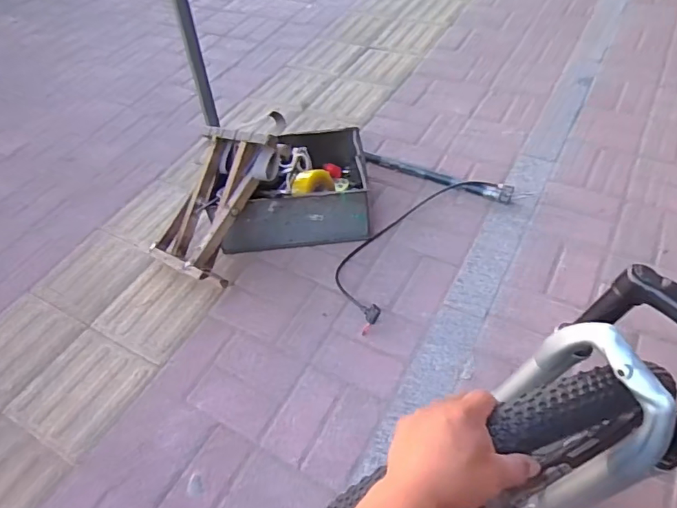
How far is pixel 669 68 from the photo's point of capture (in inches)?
62.91

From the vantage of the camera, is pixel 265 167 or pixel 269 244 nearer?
pixel 265 167

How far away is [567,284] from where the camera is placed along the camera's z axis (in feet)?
3.722

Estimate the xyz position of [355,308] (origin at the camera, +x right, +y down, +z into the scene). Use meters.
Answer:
(0.039, 0.127, 1.148)

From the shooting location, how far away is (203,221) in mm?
1217

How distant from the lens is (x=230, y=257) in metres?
1.278

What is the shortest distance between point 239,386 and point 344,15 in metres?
1.578

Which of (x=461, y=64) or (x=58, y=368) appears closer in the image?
(x=58, y=368)

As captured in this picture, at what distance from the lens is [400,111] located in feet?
5.142

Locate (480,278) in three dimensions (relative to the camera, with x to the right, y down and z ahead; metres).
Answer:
(0.340, 0.058, 1.182)

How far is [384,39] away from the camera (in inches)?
74.26

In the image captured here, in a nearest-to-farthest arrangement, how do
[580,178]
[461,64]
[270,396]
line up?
1. [270,396]
2. [580,178]
3. [461,64]

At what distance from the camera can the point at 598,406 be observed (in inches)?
18.89

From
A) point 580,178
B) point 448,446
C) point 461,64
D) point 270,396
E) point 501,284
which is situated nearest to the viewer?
point 448,446

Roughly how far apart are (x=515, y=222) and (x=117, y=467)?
3.529ft

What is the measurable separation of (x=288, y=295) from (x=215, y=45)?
3.863 feet

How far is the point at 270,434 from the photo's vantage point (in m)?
1.006

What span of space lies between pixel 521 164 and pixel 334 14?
41.89 inches

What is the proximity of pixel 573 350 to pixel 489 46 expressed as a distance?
153.5cm

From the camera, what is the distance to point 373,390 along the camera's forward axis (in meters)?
1.043

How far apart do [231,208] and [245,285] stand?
0.730 feet

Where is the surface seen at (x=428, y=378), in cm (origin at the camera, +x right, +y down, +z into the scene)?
(19.1, 26.3, 104.0)
